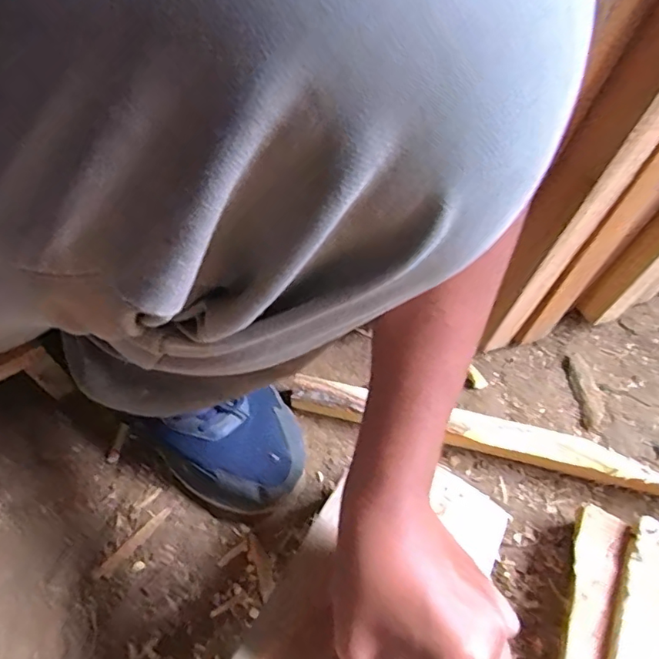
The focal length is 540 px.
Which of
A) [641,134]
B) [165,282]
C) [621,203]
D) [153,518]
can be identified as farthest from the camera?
[153,518]

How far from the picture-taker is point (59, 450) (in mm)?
501

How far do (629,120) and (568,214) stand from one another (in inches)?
3.18

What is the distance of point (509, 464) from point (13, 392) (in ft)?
1.58

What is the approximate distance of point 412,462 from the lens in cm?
27.2

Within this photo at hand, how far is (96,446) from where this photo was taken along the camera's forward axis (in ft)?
1.66

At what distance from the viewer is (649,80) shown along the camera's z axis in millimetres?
323

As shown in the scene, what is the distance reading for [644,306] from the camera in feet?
1.99

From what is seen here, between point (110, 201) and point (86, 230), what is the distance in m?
0.01

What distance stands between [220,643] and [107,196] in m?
0.43

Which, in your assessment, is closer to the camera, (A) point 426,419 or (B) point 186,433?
(A) point 426,419

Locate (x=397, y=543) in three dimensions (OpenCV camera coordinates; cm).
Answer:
(3.4, 10.8, 27.0)

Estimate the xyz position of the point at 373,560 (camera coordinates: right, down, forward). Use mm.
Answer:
(22, 116, 271)

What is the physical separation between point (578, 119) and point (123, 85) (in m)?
0.36

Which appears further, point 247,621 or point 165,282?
point 247,621

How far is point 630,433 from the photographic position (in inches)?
20.94

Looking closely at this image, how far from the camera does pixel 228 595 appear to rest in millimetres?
451

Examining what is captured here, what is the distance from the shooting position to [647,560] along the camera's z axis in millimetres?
421

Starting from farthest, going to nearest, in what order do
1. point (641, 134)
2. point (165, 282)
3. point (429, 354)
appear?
point (641, 134) → point (429, 354) → point (165, 282)

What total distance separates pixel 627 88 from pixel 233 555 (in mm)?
456

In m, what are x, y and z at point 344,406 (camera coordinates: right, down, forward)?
(0.014, 0.073, 0.509)

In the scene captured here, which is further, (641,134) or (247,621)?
(247,621)

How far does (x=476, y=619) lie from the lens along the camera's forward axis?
0.26 m
